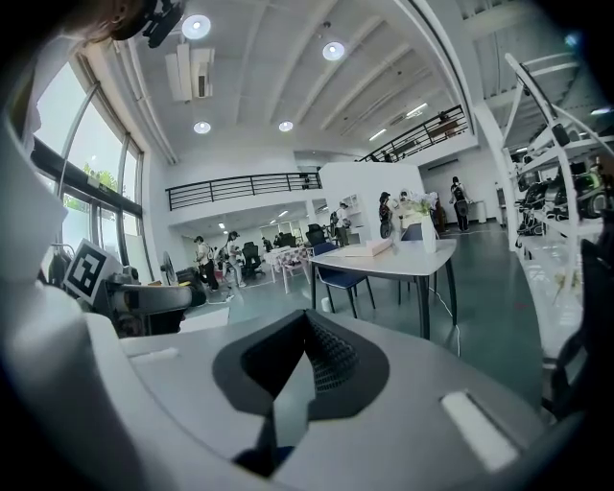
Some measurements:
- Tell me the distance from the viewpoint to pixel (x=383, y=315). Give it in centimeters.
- around 131.3 centimeters
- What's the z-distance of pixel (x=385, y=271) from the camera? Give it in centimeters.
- around 65.1 centimeters
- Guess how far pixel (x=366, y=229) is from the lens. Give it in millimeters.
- around 4628 millimeters
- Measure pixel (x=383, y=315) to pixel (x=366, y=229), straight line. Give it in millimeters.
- around 3687 millimeters
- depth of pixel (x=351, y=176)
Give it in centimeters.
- around 483.9 centimeters
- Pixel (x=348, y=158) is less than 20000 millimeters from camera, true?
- yep
